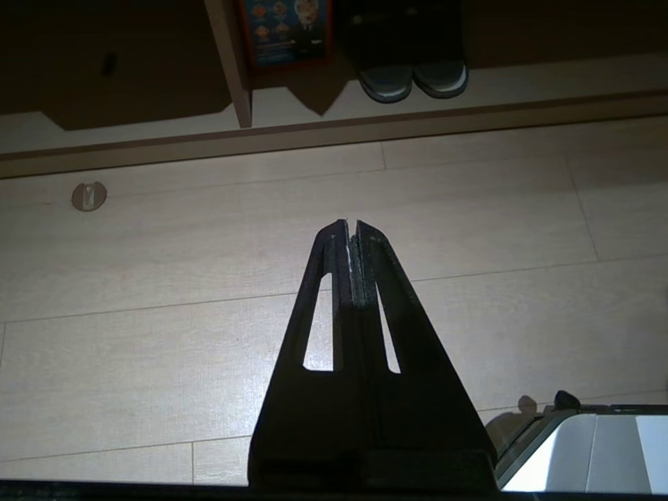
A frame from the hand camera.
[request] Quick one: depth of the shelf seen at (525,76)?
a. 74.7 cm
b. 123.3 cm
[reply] a
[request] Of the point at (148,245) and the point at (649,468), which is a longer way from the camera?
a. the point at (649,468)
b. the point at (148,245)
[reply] b
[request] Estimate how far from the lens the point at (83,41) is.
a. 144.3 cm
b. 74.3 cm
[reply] b
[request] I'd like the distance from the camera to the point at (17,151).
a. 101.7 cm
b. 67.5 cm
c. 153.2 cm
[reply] b
